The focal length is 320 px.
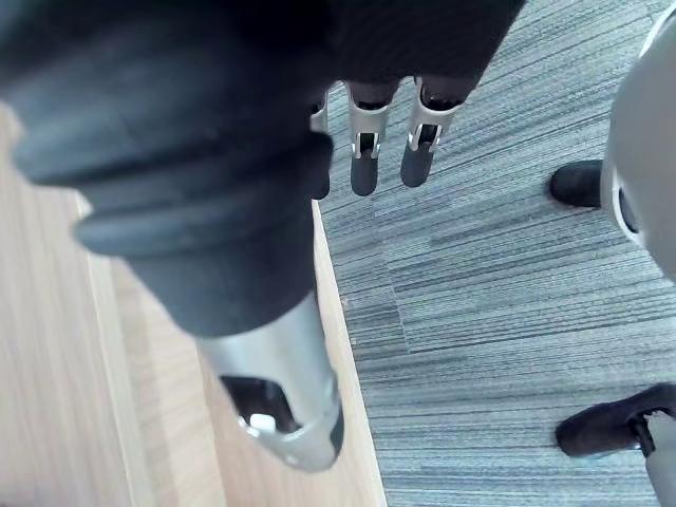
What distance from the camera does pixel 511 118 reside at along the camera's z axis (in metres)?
0.533

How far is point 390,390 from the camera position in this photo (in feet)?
2.113

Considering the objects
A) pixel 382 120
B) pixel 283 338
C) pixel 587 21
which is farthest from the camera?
pixel 587 21

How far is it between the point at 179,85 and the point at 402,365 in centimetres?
65.5

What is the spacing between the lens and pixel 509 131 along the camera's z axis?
1.756ft

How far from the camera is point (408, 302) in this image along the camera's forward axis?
0.622 meters

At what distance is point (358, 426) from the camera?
63.4 cm

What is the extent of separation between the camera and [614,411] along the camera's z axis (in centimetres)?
48.5

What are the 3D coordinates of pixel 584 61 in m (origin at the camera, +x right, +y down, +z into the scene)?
(0.397, -0.314, 0.487)

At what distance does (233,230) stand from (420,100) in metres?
0.114

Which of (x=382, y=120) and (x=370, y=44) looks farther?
(x=382, y=120)

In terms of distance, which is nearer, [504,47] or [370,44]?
[370,44]

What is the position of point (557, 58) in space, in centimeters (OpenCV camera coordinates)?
(36.4, -32.7, 50.2)

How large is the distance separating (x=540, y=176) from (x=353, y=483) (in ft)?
2.087

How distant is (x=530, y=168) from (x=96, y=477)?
68.3cm

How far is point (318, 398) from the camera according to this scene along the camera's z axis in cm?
6.6

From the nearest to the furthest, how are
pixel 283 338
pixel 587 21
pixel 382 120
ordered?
pixel 283 338, pixel 382 120, pixel 587 21

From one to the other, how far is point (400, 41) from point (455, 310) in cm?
58.1

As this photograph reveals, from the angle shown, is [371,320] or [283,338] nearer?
[283,338]

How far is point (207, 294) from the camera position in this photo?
48 mm

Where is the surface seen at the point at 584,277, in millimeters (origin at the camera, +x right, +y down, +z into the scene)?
(403, 19, 499)

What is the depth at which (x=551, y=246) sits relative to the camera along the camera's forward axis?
1.694 ft

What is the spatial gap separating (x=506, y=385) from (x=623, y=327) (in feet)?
0.634
